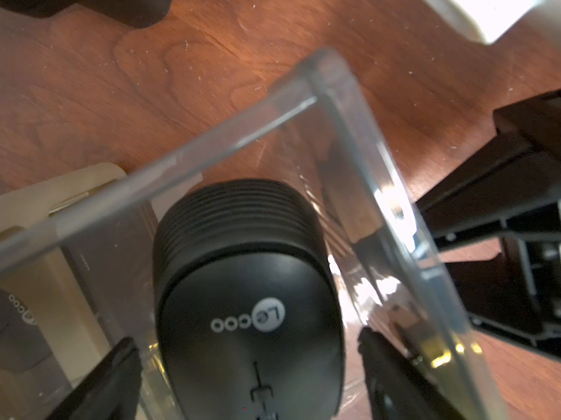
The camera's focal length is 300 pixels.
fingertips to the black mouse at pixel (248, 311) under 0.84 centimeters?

No

